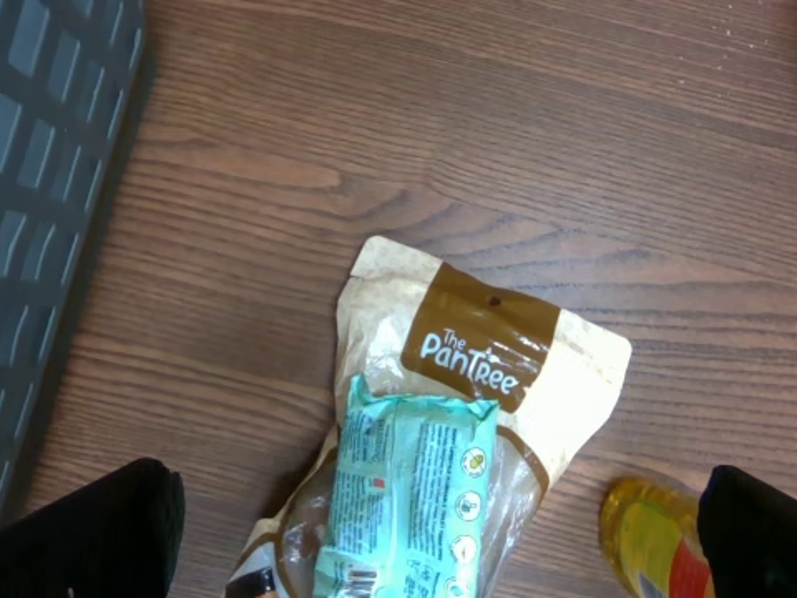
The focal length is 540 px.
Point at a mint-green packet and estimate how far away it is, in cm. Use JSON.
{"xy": [402, 542], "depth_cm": 24.5}
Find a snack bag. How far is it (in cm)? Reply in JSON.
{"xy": [442, 334], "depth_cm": 27.1}
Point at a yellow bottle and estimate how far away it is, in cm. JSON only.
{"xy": [650, 539], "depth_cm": 25.3}
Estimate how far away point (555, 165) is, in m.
0.318
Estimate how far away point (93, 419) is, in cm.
29.1
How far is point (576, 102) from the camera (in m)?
0.321
